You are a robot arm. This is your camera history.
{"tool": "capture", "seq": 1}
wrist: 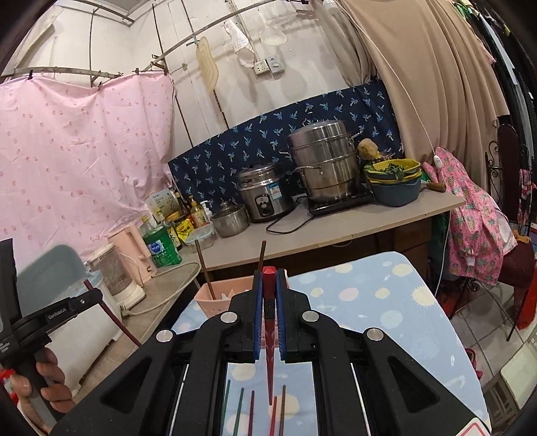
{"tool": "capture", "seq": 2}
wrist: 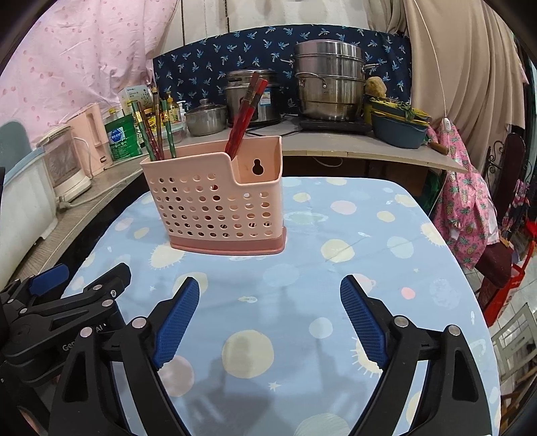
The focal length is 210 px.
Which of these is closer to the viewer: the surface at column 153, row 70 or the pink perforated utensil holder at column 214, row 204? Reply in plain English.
The nearer to the camera, of the surface at column 153, row 70 and the pink perforated utensil holder at column 214, row 204, is the pink perforated utensil holder at column 214, row 204.

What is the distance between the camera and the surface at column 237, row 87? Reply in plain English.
In this image, the depth of the surface at column 237, row 87 is roughly 69.5 cm.

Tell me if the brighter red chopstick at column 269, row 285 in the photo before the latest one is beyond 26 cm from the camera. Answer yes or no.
no

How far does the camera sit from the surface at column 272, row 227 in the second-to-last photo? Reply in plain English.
As far as I can tell, the surface at column 272, row 227 in the second-to-last photo is 91.7 cm from the camera.

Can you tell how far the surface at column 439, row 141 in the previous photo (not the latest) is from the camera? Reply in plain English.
Measured from the camera, the surface at column 439, row 141 in the previous photo (not the latest) is 77.5 cm away.

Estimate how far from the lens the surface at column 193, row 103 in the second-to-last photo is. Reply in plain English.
From the lens, the surface at column 193, row 103 in the second-to-last photo is about 116.8 cm away.

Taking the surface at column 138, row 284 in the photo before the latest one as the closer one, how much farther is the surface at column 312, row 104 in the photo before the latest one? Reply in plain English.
How much farther the surface at column 312, row 104 in the photo before the latest one is than the surface at column 138, row 284 in the photo before the latest one from the camera: 31.0 cm.

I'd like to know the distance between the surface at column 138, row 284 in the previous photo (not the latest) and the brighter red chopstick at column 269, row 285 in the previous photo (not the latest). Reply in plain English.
In the real scene, the surface at column 138, row 284 in the previous photo (not the latest) and the brighter red chopstick at column 269, row 285 in the previous photo (not the latest) are separated by 79.3 cm, point to point.

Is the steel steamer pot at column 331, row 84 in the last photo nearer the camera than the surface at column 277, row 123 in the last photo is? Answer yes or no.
yes

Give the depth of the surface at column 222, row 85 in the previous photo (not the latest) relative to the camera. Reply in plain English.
The picture puts the surface at column 222, row 85 in the previous photo (not the latest) at a depth of 110.5 cm.

